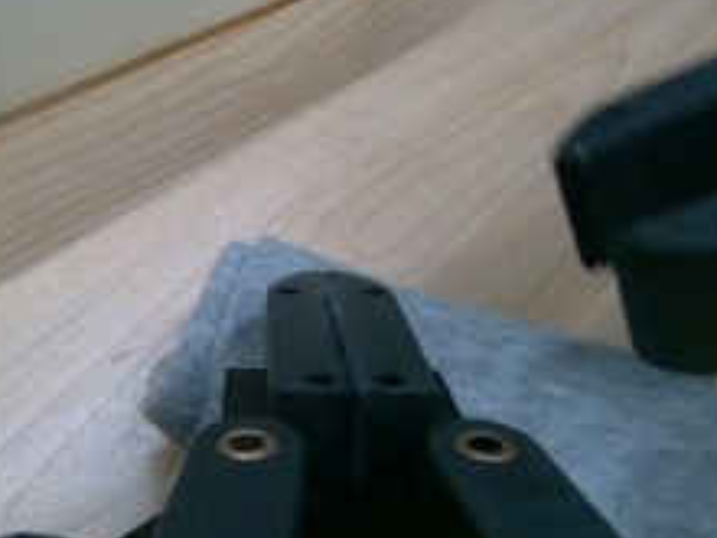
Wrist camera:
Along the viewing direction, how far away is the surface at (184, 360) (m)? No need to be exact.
0.11
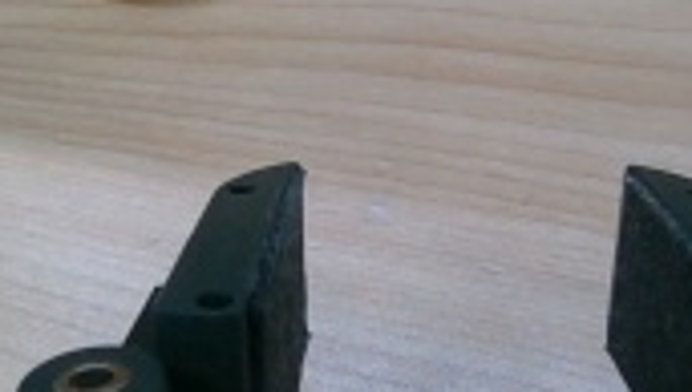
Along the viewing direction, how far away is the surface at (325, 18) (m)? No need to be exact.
0.18
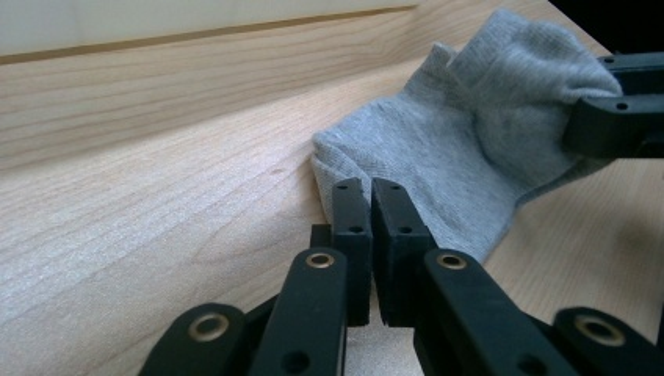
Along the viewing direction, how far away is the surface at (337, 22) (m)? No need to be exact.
0.19
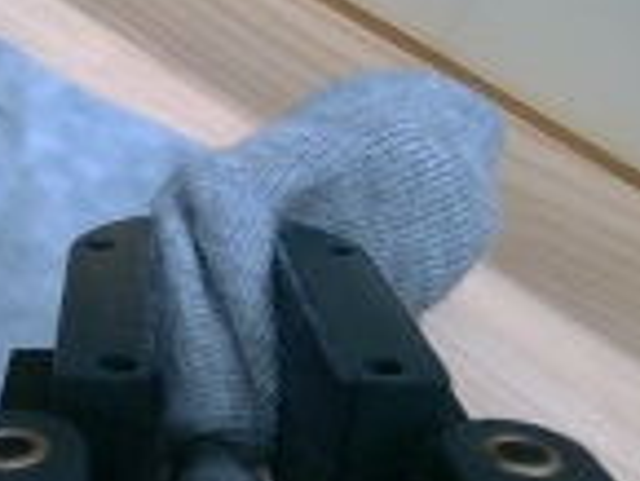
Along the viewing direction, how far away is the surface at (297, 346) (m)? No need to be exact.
0.09
